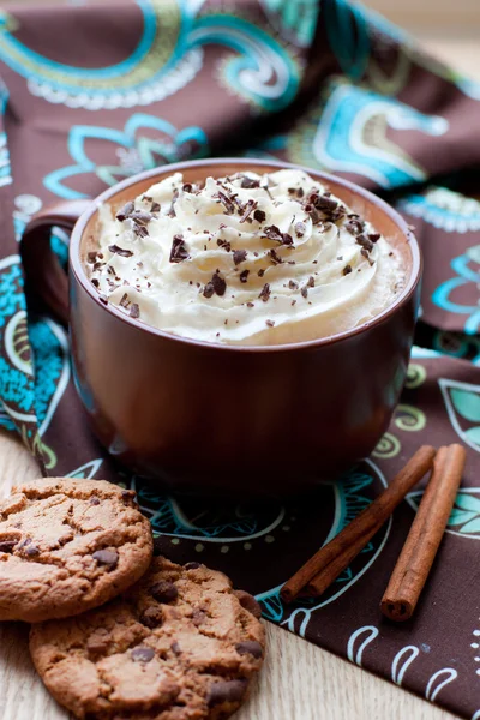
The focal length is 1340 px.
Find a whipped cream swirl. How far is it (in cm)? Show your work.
Pixel: (244, 261)
Endpoints: (90, 253), (405, 273)
Size in the image = √((405 - 90)² + (273 - 253)²) = 316 px
Physical size ≈ 9.5 cm
Distance = focal length · physical size / size in the image = 1340 · 9.5 / 316 = 40.3 cm
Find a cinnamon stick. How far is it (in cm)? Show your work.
Pixel: (424, 535)
Endpoints: (393, 619), (457, 445)
Size in the image = √((457 - 393)² + (619 - 445)²) = 185 px
Physical size ≈ 5.6 cm
Distance = focal length · physical size / size in the image = 1340 · 5.6 / 185 = 40.6 cm
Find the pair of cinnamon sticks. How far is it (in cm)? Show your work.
Pixel: (377, 517)
Endpoints: (286, 601), (463, 462)
Size in the image = √((463 - 286)² + (601 - 462)²) = 225 px
Physical size ≈ 6.8 cm
Distance = focal length · physical size / size in the image = 1340 · 6.8 / 225 = 40.5 cm
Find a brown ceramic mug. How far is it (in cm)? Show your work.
Pixel: (227, 383)
Endpoints: (29, 279), (393, 408)
Size in the image = √((393 - 29)² + (408 - 279)²) = 386 px
Physical size ≈ 11.4 cm
Distance = focal length · physical size / size in the image = 1340 · 11.4 / 386 = 39.6 cm
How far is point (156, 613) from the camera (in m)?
0.370
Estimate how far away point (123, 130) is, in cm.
53.5
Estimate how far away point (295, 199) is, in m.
0.426
